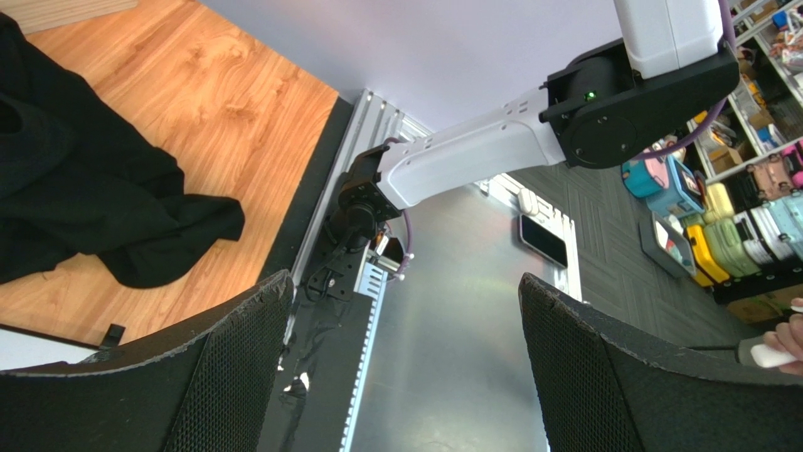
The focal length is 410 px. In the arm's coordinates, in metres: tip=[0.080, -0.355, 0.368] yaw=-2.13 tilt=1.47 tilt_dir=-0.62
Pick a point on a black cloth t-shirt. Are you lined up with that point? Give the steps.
Black cloth t-shirt: at (93, 198)
Going straight down, the gripper lands at: (211, 411)
Offset right in the image ≈ -0.155 m
Offset up in the image ≈ 0.152 m
Image right, in the arm's axes = (cos(yaw), sin(yaw)) = (cos(-2.13), sin(-2.13)) = (-0.531, -0.848)
Image up, in the arm's axes = (-sin(yaw), cos(yaw)) = (0.848, -0.531)
Move = offset right × image right + offset up × image up = -0.155 × (-0.531, -0.848) + 0.152 × (0.848, -0.531) = (0.211, 0.051) m
Target = tip + move = (0.080, -0.355) + (0.211, 0.051) = (0.291, -0.304) m
Distance to move = √(0.211² + 0.051²) = 0.217 m
Lined up (within 0.02 m)? 0.217 ≥ 0.02, so no
